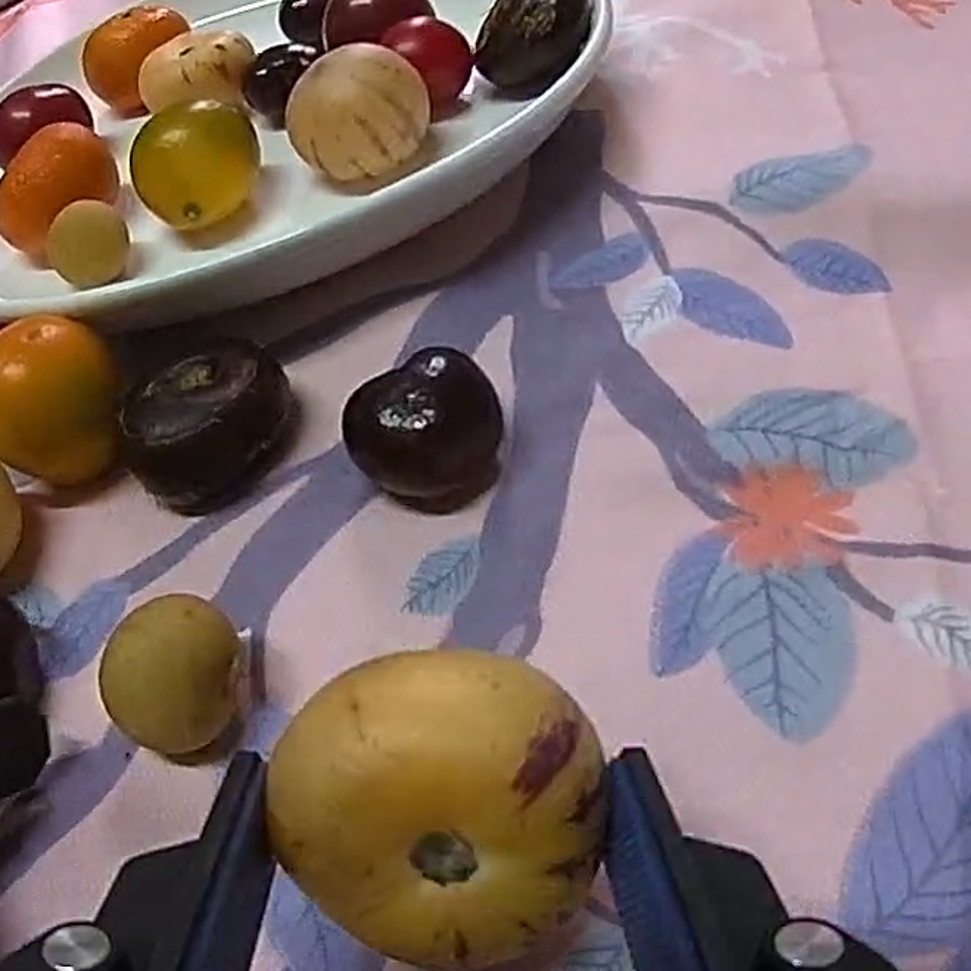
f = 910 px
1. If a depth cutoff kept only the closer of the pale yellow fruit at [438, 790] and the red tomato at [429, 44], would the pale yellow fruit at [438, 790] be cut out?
no
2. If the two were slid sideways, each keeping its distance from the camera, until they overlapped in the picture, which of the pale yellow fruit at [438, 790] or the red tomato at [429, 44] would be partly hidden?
the red tomato
